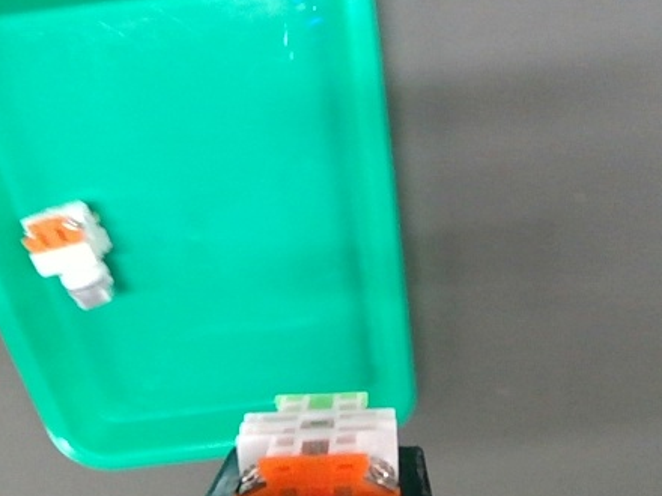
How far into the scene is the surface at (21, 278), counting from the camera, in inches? About 15.1 in
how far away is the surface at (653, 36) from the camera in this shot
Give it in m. About 0.336 m
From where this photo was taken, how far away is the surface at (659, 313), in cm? About 40.7 cm
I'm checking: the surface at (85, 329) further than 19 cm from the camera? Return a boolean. True
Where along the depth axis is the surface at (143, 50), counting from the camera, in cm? About 34.4 cm
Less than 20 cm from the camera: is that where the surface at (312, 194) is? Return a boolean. False
